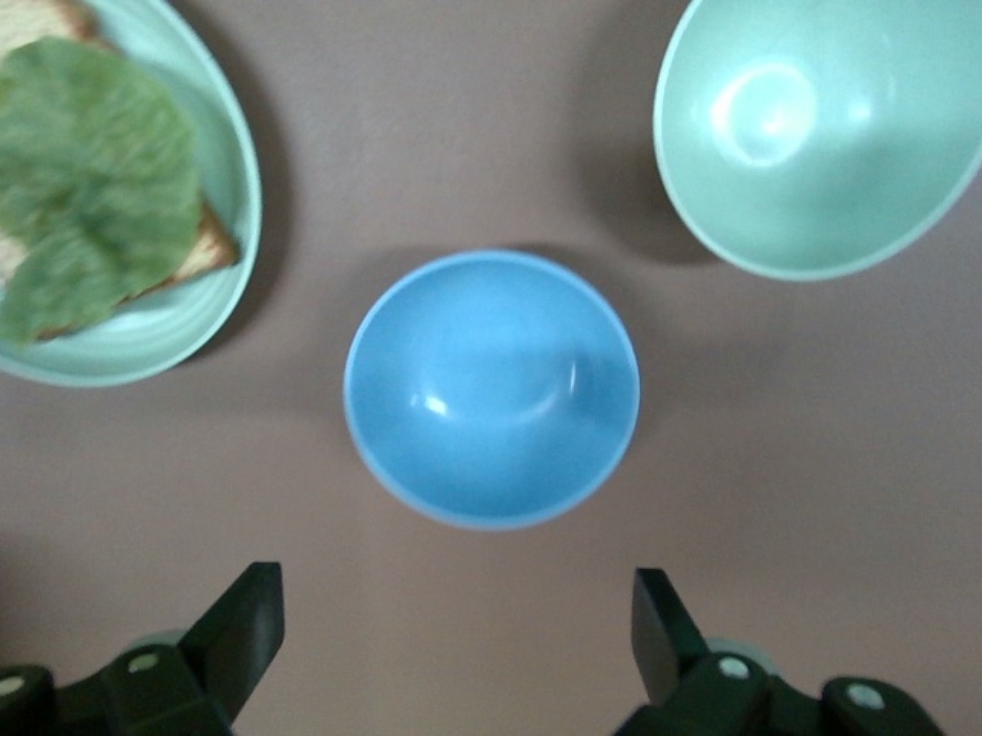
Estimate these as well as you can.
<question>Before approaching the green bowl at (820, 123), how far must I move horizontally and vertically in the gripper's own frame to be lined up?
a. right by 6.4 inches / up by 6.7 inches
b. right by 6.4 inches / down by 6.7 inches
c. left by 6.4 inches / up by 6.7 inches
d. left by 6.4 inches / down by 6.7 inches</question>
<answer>a</answer>
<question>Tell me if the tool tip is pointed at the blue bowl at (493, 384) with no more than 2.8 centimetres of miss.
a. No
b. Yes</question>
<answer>a</answer>
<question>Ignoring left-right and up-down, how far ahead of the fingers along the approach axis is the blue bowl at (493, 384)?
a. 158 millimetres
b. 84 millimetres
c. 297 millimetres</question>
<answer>a</answer>
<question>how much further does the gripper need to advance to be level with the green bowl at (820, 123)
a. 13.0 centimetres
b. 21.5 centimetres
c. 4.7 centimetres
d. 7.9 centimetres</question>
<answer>a</answer>
